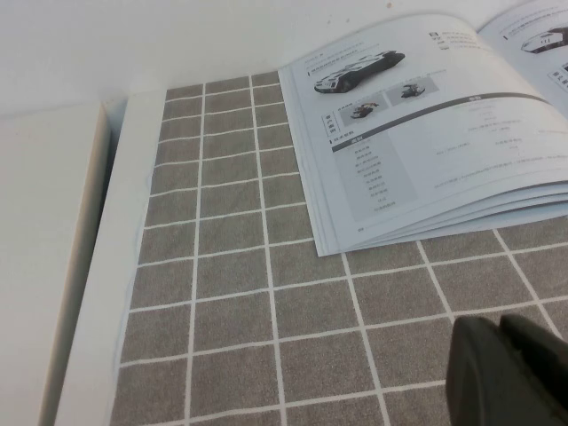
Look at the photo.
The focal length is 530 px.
Operator: Between the white ledge seen at 62,266 and the spot at pixel 46,185, how much farther out is the latter? Round it.
Robot: 0.08 m
Operator: Depth of the spot at pixel 298,73 from the viewer? Round it.
Robot: 0.53 m
Operator: For this image, determine the depth of the spot at pixel 561,257. Round it.
Robot: 0.32 m
